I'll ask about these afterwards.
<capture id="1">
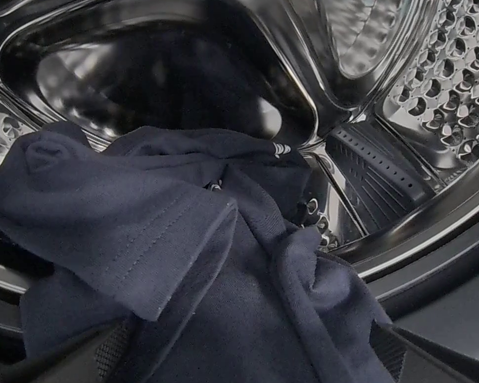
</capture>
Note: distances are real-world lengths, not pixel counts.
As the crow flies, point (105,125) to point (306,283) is 11.4 inches.
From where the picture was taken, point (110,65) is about 9.1 inches away.
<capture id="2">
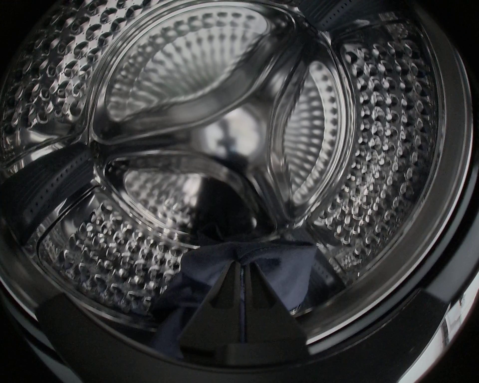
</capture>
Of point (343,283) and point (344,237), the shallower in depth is point (343,283).
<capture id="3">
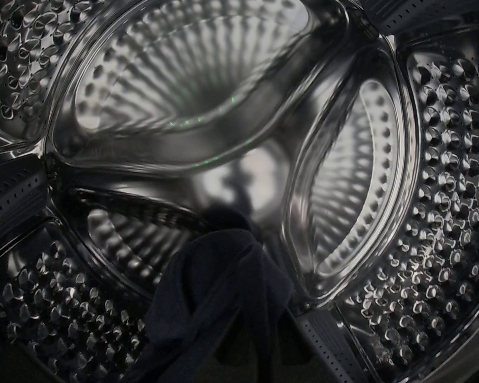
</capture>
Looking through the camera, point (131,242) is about 8.8 inches away.
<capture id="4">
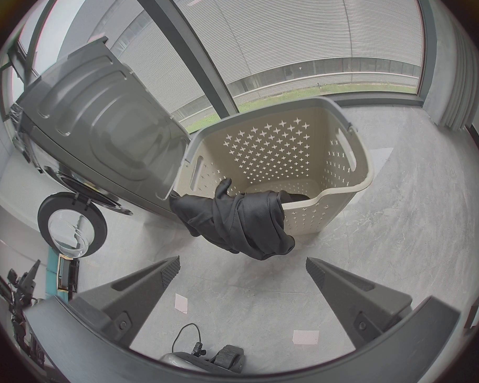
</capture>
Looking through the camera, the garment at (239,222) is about 8.7 inches away.
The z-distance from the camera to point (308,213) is 9.5 inches.
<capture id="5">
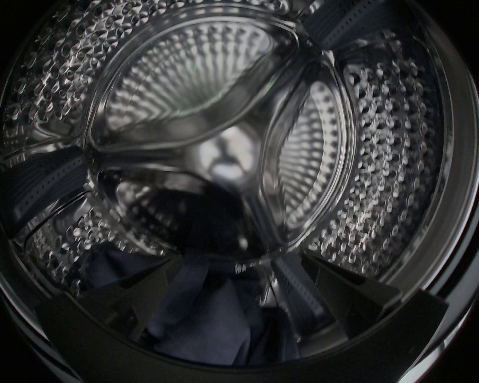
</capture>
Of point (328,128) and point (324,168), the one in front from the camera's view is point (328,128).
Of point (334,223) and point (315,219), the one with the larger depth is point (315,219).
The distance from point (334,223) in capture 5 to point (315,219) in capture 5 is 1.7 inches.
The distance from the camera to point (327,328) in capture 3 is 7.4 inches.
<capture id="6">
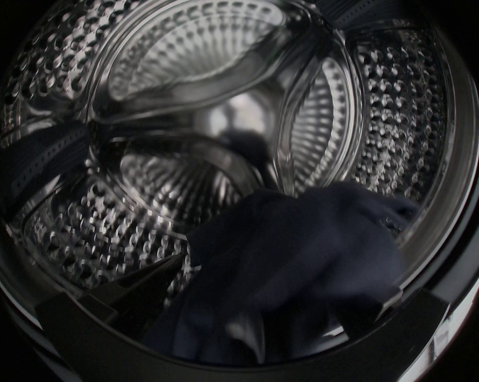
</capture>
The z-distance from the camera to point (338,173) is 9.2 inches.
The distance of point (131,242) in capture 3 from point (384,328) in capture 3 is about 14.1 inches.
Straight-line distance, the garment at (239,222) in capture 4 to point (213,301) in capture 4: 19.0 inches.
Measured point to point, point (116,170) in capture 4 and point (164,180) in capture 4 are 7.0 inches apart.
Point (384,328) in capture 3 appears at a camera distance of 5.7 inches.
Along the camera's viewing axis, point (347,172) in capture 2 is 8.5 inches out.
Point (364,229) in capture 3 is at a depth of 9.6 inches.
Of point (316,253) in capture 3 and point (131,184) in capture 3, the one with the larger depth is point (316,253) in capture 3.
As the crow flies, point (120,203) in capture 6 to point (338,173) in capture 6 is 17.3 inches.
